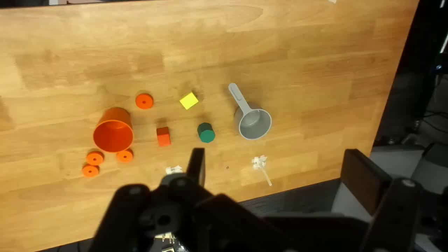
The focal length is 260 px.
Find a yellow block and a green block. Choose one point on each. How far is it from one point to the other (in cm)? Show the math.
Yellow block: pixel (189, 100), depth: about 58.2 cm
Green block: pixel (206, 133), depth: about 62.3 cm
Gap across the image: about 8.3 cm
Depth gap = 62.3 - 58.2 = 4.1 cm
Straight-line distance = sqrt(gap across the image^2 + depth gap^2) = sqrt(8.3^2 + 4.1^2) = 9.3 cm
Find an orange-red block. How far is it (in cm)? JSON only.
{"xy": [163, 136], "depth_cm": 60.0}
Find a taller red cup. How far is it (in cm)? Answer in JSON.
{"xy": [113, 134], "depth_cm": 57.2}
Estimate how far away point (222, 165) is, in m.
0.738
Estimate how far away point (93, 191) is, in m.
0.662
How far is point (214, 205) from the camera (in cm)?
9.2
